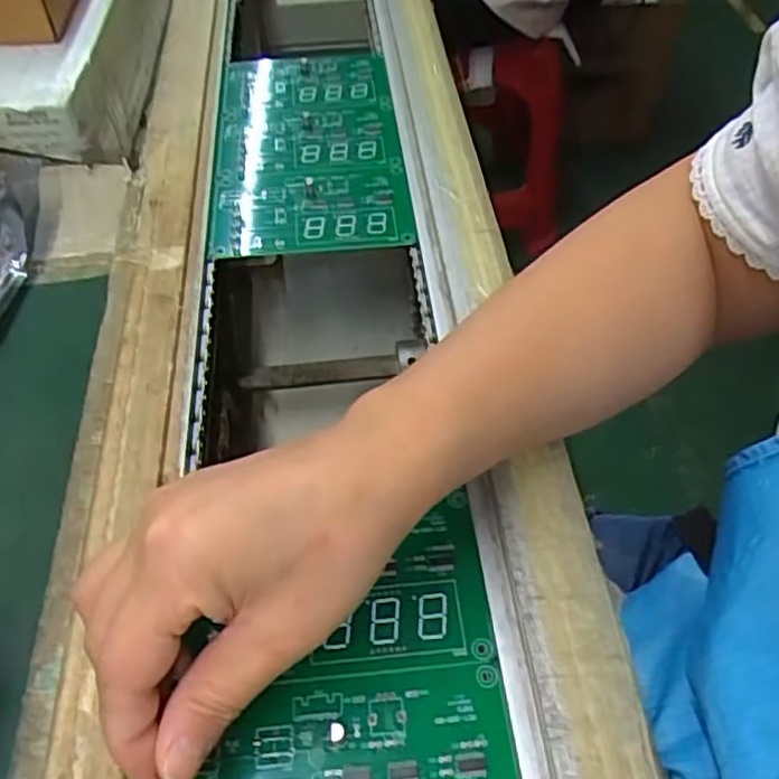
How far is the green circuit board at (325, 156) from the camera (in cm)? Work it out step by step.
Opposite edges: (209, 228), (416, 230)
Real size ≈ 14.2 cm
Size in the image = √((416 − 209)² + (230 − 228)²) = 207 px
Focal length ≈ 710 px
Distance = focal length × real size ÷ size in the image = 710 × 14.2 ÷ 207 = 48.7 cm
